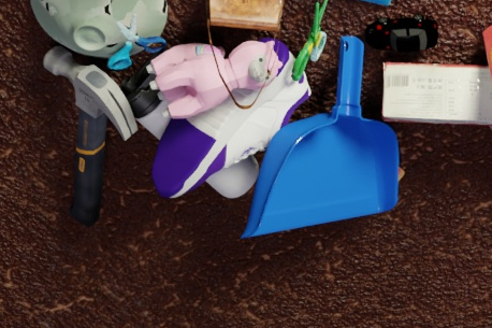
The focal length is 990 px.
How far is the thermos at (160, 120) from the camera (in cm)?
131.9
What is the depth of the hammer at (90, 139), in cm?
134.3
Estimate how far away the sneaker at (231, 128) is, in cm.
127.0
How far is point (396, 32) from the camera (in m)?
1.220
